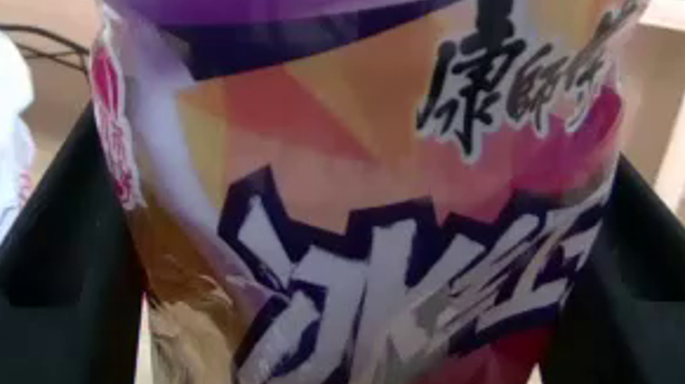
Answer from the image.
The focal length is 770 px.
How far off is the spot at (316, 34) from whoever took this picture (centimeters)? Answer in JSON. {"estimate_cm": 6.1}
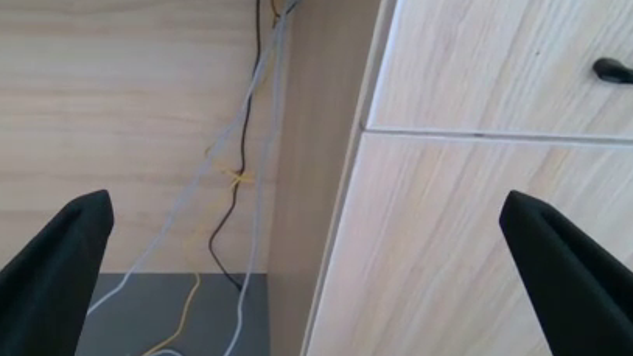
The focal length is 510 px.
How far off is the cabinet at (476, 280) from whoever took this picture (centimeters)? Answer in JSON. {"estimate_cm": 57.7}
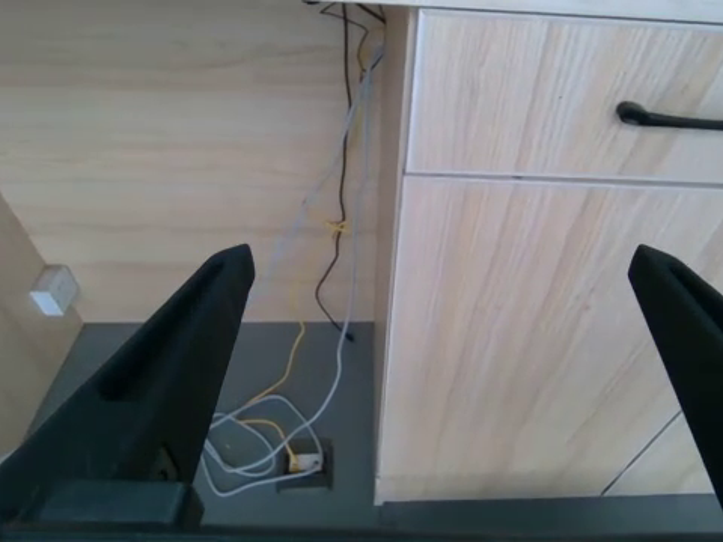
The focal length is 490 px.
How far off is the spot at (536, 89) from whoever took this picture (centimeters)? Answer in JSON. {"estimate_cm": 36.7}
